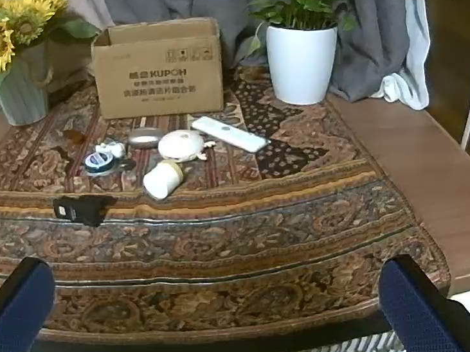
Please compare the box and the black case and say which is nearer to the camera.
The black case

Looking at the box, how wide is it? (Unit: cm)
23.5 centimeters

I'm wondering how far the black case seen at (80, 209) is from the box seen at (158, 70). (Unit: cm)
30.6 centimeters

